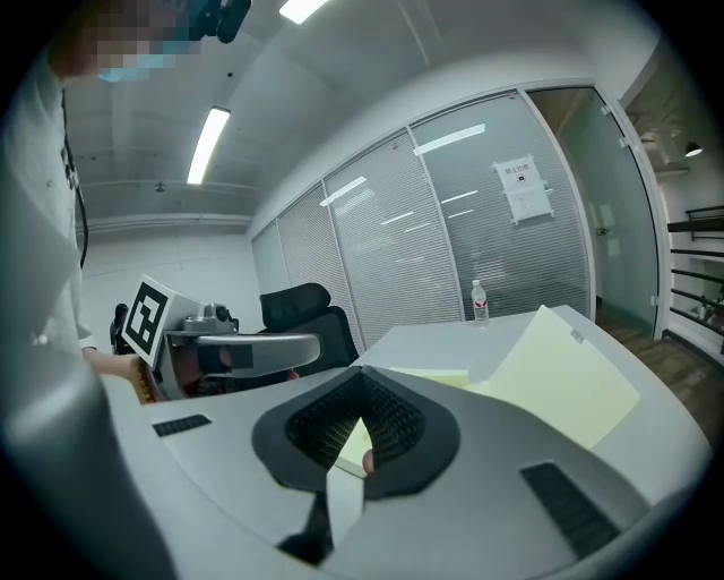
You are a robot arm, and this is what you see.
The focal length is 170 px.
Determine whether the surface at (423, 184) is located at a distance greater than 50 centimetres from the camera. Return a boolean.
true
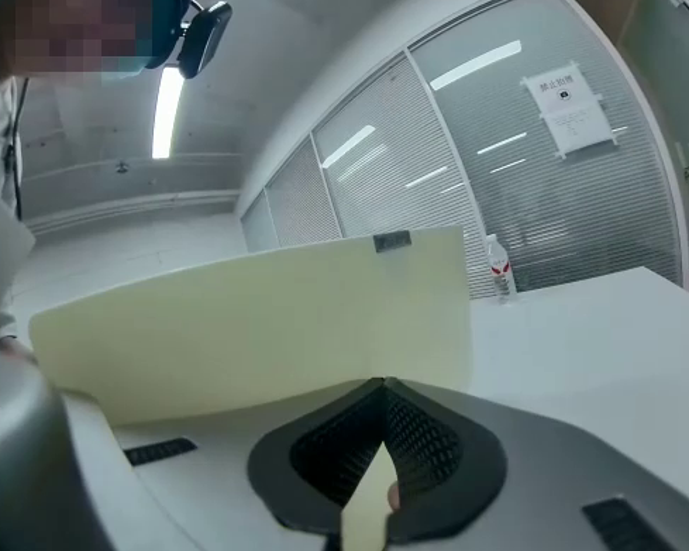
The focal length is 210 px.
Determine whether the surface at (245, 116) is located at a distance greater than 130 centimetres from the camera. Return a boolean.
true
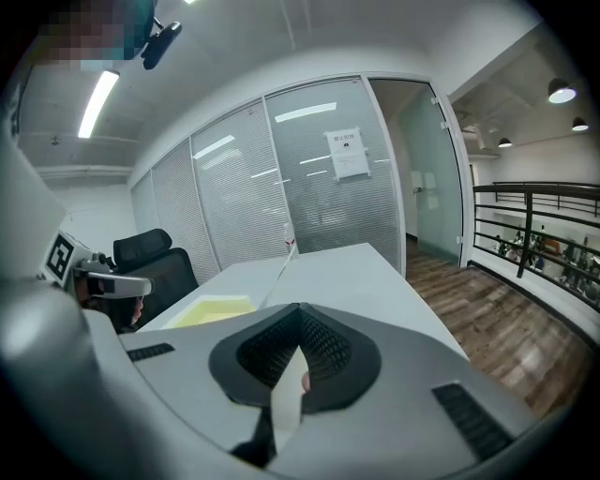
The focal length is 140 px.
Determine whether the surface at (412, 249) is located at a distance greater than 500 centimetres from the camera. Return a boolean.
false
